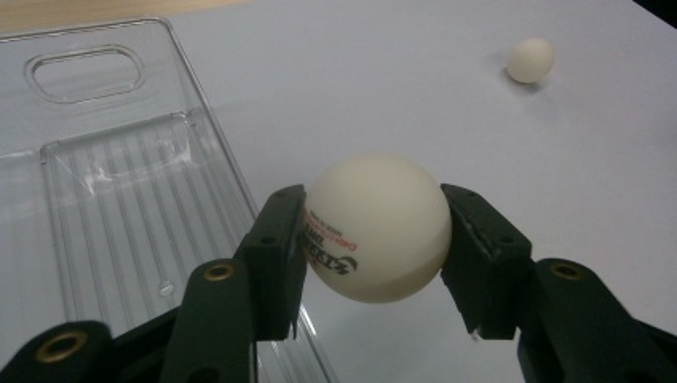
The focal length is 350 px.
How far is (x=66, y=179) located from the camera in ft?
0.698

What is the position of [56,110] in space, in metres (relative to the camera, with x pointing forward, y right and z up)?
(0.211, -0.174, 0.050)

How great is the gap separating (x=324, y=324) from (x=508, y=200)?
6.43 inches

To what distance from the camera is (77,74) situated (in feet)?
0.824

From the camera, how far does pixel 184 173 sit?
22.8 cm

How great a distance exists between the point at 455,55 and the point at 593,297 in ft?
1.093

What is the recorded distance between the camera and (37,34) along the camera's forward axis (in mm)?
174

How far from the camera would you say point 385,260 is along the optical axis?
6.9cm

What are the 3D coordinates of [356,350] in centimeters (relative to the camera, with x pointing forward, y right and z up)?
(18.7, 1.0, -8.6)

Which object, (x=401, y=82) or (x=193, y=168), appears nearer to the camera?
(x=193, y=168)

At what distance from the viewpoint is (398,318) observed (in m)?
0.200

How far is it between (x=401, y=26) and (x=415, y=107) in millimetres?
113

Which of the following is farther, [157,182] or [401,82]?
[401,82]

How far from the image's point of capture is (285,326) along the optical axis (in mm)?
73

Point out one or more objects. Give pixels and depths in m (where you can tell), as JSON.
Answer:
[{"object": "cream ball", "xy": [377, 229], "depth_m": 0.069}, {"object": "clear plastic tray", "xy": [120, 198]}]

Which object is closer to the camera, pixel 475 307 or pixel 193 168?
pixel 475 307

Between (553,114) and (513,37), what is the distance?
0.113 metres

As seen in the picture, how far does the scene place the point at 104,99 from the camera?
241 millimetres
